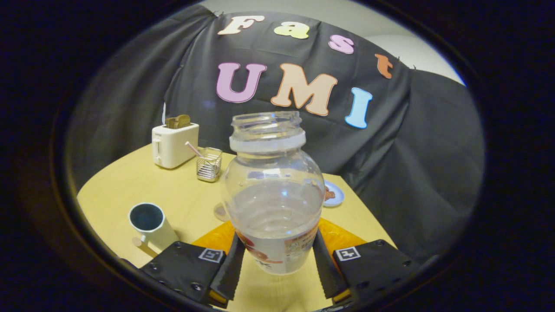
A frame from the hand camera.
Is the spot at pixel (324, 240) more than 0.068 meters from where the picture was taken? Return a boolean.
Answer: True
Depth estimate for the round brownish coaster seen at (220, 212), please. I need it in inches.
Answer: 11.8 inches
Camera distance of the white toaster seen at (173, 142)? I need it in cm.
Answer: 40.5 centimeters
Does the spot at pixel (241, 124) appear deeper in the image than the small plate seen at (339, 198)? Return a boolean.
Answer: False
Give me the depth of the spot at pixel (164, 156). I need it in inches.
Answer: 15.5 inches
